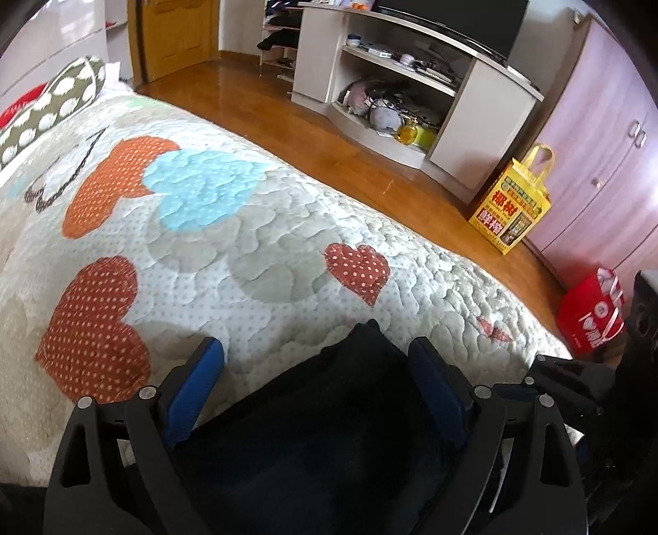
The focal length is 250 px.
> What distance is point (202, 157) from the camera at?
It's roughly 17.3 centimeters from the lens.
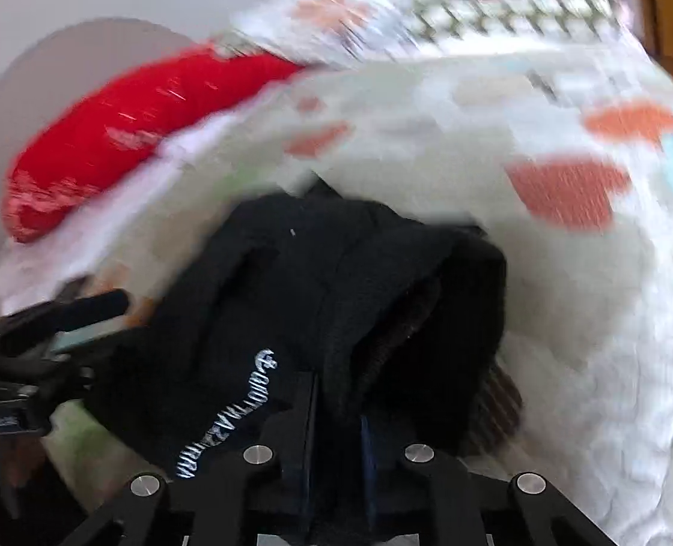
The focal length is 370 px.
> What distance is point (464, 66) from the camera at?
It's roughly 46.4 centimeters from the lens.
